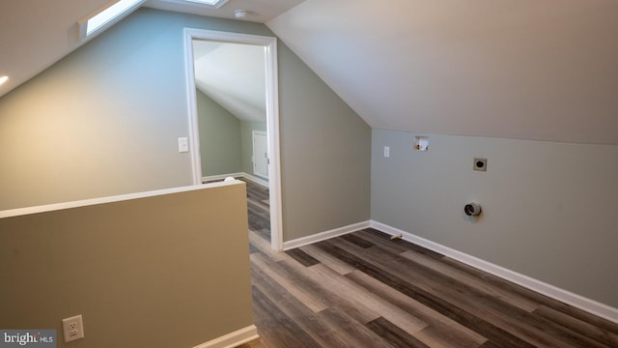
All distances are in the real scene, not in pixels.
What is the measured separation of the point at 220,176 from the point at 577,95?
5619mm

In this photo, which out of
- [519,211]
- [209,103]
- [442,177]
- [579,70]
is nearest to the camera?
[579,70]

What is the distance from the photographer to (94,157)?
2566mm

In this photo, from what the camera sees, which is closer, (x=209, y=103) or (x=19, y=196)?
(x=19, y=196)

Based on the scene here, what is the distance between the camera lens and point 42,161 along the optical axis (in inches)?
95.4

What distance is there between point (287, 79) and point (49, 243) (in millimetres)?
2298

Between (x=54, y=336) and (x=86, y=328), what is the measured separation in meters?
0.12

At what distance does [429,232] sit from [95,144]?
115 inches

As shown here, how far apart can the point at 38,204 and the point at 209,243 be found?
1391mm

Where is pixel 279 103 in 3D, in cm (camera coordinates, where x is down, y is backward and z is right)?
(-64, -329, -27)

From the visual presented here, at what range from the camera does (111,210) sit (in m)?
1.65

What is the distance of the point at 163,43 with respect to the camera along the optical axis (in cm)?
270

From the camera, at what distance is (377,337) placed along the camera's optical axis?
219cm

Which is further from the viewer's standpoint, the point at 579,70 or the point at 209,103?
the point at 209,103

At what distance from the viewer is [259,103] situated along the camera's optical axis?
16.9 feet

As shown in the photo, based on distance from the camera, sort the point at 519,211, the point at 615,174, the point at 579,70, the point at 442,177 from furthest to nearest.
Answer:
1. the point at 442,177
2. the point at 519,211
3. the point at 615,174
4. the point at 579,70

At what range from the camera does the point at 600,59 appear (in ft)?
5.87

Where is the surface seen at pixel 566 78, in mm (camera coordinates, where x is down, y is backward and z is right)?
(-525, -1998, 1420)

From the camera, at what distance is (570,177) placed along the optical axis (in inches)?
97.2

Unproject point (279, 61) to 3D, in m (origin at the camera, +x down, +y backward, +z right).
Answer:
(-1.01, -3.24, -0.26)

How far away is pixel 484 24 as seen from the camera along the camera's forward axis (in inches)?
76.7

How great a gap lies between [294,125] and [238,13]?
109 centimetres
